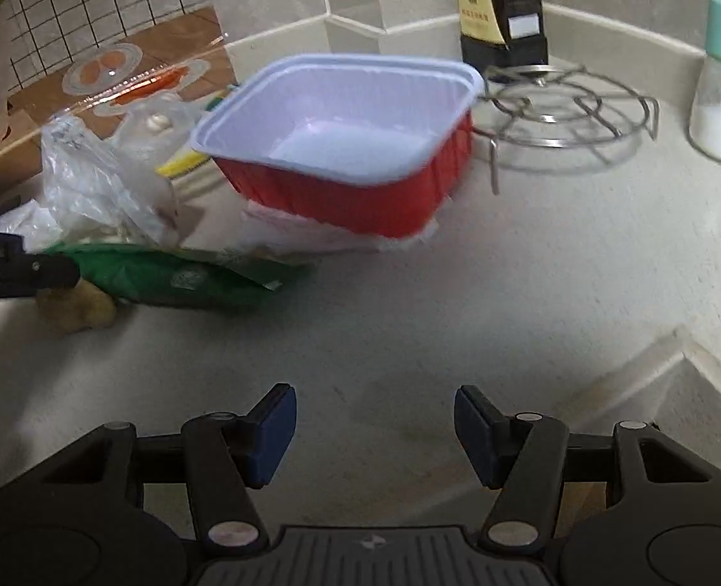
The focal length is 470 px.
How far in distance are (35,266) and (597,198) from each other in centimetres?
30.8

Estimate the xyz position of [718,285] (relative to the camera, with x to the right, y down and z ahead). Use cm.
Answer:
(17.9, -0.3, 18.8)

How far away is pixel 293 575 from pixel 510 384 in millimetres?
147

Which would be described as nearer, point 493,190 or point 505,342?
point 505,342

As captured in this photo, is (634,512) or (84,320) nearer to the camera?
(634,512)

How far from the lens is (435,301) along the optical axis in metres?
0.222

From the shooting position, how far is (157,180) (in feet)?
0.935

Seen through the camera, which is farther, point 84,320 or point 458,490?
point 84,320

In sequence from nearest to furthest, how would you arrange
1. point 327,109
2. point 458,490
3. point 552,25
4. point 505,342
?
point 458,490, point 505,342, point 327,109, point 552,25

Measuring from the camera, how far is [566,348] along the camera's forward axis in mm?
187

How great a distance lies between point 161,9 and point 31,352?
46.4 cm

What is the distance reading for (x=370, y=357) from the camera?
206mm

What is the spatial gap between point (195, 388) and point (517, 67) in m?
0.382

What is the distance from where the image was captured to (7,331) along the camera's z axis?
0.279m

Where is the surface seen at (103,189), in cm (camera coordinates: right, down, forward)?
(-16.5, -6.5, 26.6)

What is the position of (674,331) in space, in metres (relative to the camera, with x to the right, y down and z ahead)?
(0.139, 0.018, 0.178)

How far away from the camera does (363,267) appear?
250mm

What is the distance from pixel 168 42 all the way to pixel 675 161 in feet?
1.903

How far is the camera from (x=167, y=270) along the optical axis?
0.243 meters

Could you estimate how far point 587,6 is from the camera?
37.7 cm

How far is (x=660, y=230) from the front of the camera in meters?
0.224

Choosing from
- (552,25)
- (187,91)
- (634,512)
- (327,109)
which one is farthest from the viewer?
(187,91)

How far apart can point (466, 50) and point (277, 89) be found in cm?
21.8
